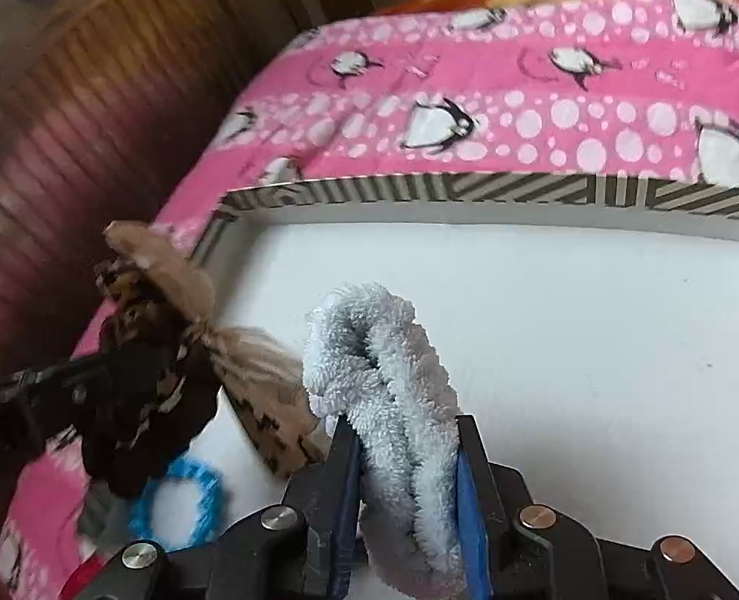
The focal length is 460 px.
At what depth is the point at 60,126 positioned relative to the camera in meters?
0.367

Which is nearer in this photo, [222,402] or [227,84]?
[222,402]

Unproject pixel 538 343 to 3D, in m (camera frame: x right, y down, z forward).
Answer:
(0.075, 0.019, 0.194)

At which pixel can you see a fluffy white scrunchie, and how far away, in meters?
[386, 366], 0.112 meters

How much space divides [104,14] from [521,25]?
41.4cm

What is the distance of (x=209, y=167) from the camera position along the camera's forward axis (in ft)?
1.176

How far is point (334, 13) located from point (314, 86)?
1.183 feet

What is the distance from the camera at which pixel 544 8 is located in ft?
0.993

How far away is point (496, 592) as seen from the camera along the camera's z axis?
0.063m

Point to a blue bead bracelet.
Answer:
(180, 497)

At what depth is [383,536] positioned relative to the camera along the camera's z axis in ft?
0.322

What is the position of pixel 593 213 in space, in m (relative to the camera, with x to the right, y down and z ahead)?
(0.110, -0.044, 0.207)

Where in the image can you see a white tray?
[468,190]

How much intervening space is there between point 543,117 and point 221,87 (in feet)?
1.438

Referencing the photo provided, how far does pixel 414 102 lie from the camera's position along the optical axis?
315 millimetres

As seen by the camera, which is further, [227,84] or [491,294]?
[227,84]

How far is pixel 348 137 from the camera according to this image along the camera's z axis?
32.1cm

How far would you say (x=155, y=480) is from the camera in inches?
8.73

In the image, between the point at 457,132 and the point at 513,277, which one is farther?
the point at 457,132

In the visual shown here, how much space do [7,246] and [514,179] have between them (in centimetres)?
44.5
